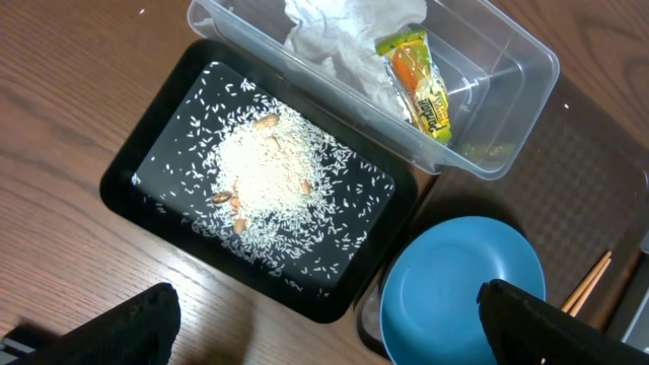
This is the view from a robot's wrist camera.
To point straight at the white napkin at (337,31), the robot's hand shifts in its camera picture up.
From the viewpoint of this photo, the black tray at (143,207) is 13 inches away.
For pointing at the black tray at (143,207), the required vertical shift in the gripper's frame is down.
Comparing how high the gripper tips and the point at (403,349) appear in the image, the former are higher.
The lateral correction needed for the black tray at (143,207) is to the left.
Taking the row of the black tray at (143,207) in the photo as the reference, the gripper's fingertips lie below it.
